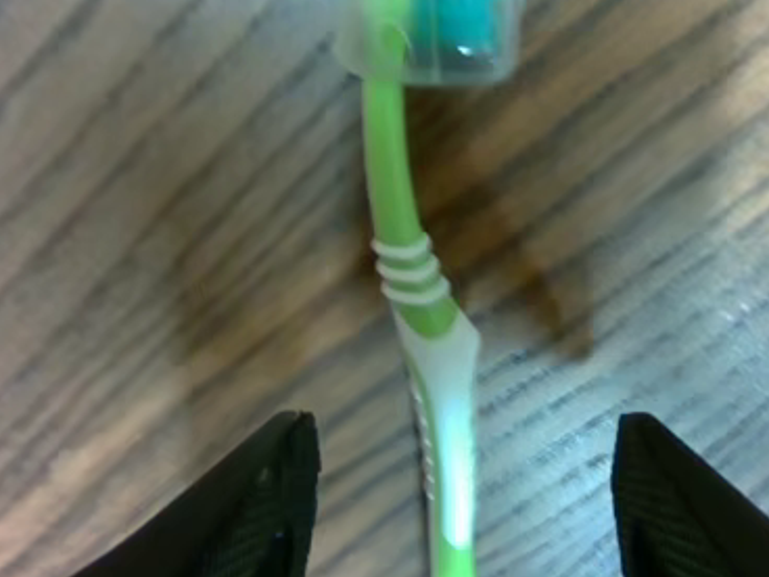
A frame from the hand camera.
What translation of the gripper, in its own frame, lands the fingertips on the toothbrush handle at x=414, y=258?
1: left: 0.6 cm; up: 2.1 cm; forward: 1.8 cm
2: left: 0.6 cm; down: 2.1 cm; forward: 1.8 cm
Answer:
1: left: 0.6 cm; up: 2.1 cm; forward: 1.8 cm
